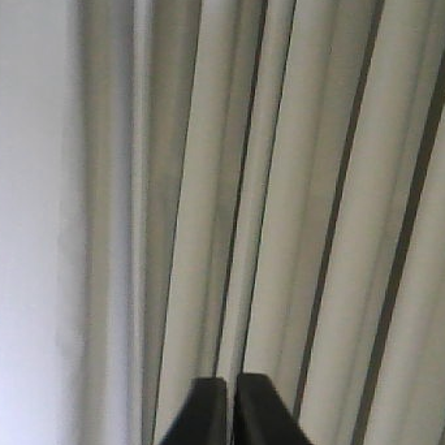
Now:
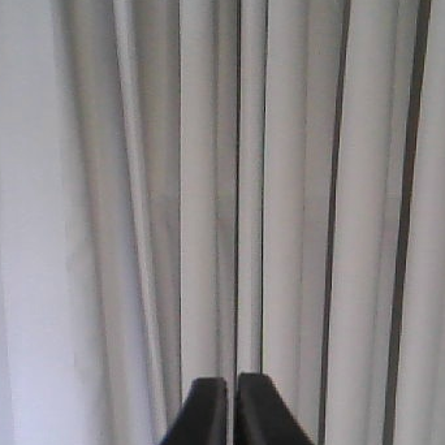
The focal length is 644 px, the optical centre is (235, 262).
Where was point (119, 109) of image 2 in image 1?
[128, 84]
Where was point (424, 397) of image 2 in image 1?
[399, 408]
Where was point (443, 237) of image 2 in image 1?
[441, 257]
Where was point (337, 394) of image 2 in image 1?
[314, 394]
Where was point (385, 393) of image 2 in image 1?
[361, 397]
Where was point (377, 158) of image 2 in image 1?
[388, 169]
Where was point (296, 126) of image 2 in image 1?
[309, 127]
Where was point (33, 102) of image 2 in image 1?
[39, 68]
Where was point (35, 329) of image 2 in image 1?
[20, 299]
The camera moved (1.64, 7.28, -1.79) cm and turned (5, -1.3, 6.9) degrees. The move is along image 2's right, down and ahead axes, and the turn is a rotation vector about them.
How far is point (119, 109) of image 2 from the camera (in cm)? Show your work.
In image 1: (128, 84)
Lens distortion: small
Corrected for the turn = (128, 84) rotated by (-5, 1.3, -6.9) degrees = (128, 156)
Disparity in y = 156 - 109 = 47 px
Pixels from centre = 156 - 262 = -106 px
Depth = (focal length · move down - pixels from centre · move ahead) / disparity = (644 · 7.28 - (-106) · (-1.79)) / 47 = (4688.32 - 189.74) / 47 = 4498.58 / 47 = 95.7 cm
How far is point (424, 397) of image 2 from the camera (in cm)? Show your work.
In image 1: (399, 408)
Lens distortion: small
Corrected for the turn = (399, 408) rotated by (-5, 1.3, -6.9) degrees = (439, 447)
Disparity in y = 447 - 397 = 50 px
Pixels from centre = 447 - 262 = 185 px
Depth = (focal length · move down - pixels from centre · move ahead) / disparity = (644 · 7.28 - 185 · (-1.79)) / 50 = (4688.32 - (-331.15)) / 50 = 5019.47 / 50 = 100.4 cm
